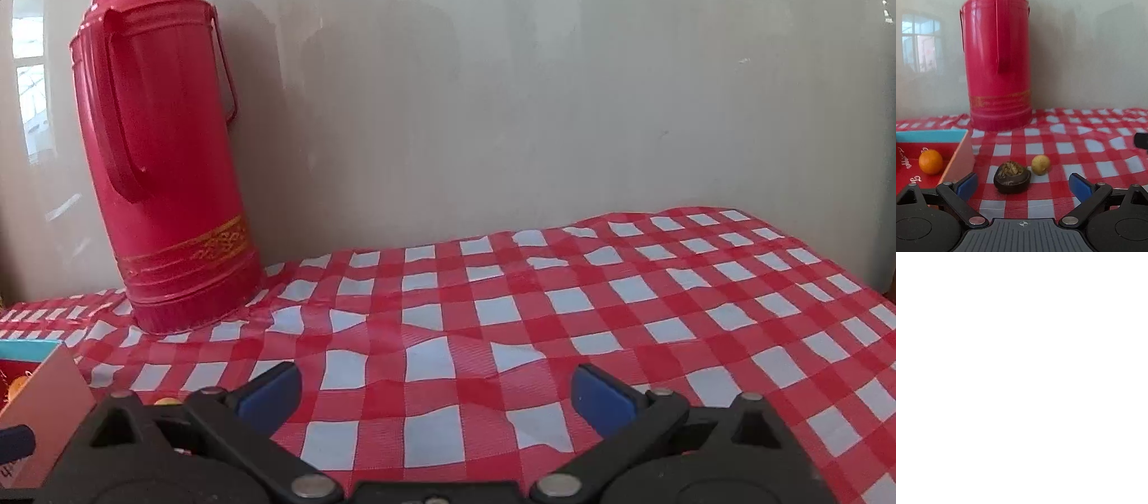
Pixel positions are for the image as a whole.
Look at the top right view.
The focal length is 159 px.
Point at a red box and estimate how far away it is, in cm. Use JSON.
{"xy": [958, 160], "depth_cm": 17.0}
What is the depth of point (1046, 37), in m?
0.37
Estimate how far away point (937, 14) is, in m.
0.32
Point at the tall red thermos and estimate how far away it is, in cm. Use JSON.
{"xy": [998, 75], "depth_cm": 27.6}
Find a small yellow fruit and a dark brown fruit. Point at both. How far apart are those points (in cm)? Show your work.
Small yellow fruit: at (1040, 165), depth ≈ 20.8 cm
Dark brown fruit: at (1011, 178), depth ≈ 18.3 cm
Difference across the image ≈ 3.8 cm
Depth difference = 20.8 - 18.3 = 2.5 cm
Total distance = √(difference across the image² + depth difference²) = √(3.8² + 2.5²) = 4.5 cm
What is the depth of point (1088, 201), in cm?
7.5
